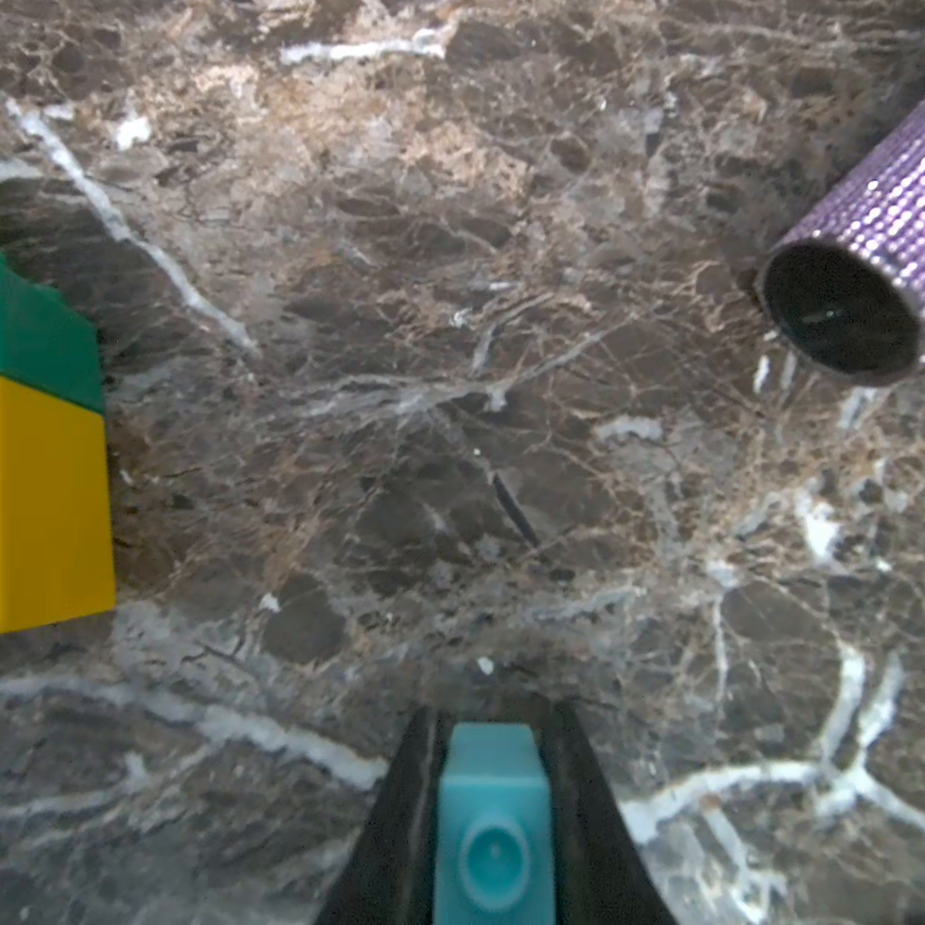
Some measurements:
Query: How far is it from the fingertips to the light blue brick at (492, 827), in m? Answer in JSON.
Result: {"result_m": 0.023}
